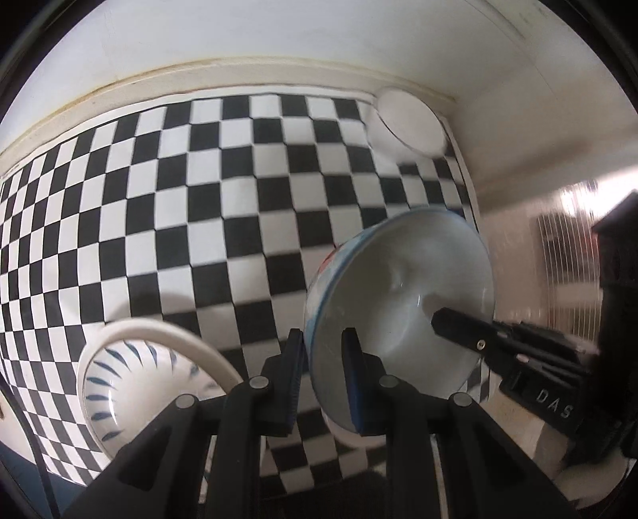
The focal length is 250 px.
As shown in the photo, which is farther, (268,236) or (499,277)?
(499,277)

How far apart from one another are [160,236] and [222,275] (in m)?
0.081

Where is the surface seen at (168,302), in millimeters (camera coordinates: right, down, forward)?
(-153, 32, 210)

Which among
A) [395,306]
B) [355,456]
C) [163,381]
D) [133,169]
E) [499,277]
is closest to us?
[395,306]

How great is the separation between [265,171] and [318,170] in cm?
6.2

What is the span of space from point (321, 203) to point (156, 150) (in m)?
0.212

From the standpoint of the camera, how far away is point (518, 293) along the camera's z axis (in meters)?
0.358

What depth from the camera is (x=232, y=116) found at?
9.67 inches

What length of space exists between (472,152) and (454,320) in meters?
0.386

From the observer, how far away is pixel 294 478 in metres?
0.225

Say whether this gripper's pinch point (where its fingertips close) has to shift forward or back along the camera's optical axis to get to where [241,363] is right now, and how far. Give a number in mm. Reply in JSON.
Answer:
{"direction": "forward", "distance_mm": 97}

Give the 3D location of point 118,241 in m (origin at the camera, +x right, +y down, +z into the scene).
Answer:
(-0.219, -0.031, 0.196)

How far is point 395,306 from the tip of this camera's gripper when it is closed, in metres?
0.050

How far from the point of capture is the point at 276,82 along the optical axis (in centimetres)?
26.9

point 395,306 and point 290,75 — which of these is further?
point 290,75

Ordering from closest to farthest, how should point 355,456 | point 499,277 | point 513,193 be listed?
point 355,456, point 513,193, point 499,277

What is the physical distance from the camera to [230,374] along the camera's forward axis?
0.670 feet

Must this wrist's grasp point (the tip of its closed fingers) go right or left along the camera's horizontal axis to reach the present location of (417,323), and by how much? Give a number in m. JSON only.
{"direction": "right", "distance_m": 0.060}

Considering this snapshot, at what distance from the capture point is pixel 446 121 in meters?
0.365

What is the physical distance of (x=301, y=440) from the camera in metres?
0.236

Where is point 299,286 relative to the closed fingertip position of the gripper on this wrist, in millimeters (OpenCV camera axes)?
(-23, -18, 123)

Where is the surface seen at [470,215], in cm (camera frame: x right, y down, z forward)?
(25.1, -9.3, 35.2)

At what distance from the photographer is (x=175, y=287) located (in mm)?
214

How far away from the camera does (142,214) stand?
0.207 metres

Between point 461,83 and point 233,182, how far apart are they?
42.0 centimetres

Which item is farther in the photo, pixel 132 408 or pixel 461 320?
pixel 132 408

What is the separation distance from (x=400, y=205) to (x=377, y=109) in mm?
130
